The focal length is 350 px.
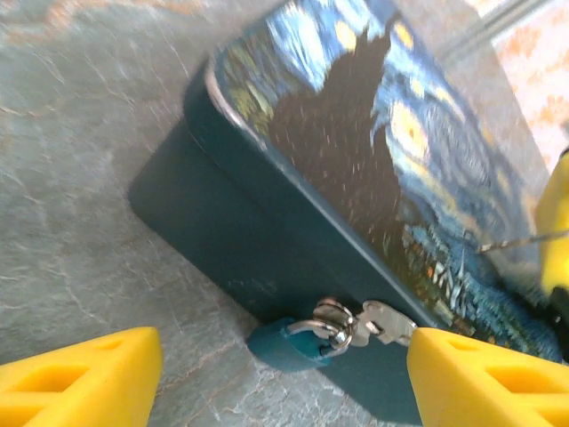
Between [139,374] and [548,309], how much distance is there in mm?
166

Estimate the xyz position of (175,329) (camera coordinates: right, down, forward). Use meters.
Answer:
(-0.038, 0.042, 0.128)

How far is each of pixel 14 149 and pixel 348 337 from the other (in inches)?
5.01

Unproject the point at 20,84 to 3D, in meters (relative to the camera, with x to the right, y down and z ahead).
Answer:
(-0.092, -0.046, 0.123)

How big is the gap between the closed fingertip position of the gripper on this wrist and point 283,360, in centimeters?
4.9

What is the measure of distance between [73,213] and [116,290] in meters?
0.030

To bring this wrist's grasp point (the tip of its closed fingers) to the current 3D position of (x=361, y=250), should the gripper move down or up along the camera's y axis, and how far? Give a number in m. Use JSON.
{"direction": "up", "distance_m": 0.025}

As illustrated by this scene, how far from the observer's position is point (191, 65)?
174mm

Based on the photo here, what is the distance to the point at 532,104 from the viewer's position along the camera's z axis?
606 millimetres

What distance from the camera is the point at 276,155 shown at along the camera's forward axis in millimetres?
81

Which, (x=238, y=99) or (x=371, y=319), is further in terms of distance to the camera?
(x=371, y=319)

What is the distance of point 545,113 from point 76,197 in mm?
724

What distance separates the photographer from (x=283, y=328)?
0.422 ft

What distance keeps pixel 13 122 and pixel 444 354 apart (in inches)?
5.79

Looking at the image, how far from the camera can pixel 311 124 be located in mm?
92

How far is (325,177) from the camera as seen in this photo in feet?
0.291

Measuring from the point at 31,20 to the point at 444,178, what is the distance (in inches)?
6.60

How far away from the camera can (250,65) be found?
0.085 m

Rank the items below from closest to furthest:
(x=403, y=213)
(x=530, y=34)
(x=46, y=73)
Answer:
(x=403, y=213) < (x=46, y=73) < (x=530, y=34)

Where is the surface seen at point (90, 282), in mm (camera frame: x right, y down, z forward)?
(-64, 23, 116)

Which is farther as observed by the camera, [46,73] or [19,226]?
[46,73]

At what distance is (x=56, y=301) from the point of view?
109mm

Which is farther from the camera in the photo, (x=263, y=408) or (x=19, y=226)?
(x=263, y=408)

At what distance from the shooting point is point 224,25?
0.198m

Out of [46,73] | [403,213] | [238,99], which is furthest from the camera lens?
[46,73]

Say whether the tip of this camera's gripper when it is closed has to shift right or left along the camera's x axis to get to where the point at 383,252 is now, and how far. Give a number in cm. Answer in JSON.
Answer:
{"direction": "right", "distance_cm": 2.6}

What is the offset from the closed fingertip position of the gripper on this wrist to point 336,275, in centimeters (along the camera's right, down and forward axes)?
(1.5, -1.7, 0.5)
